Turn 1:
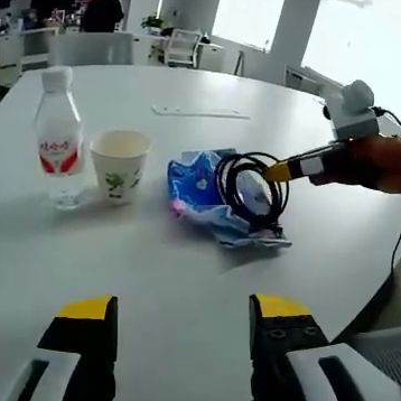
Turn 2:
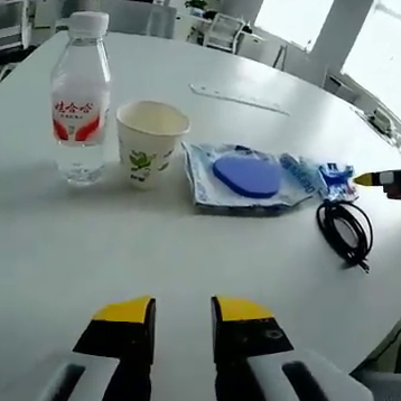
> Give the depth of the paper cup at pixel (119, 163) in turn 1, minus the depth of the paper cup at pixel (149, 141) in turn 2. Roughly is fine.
5 centimetres
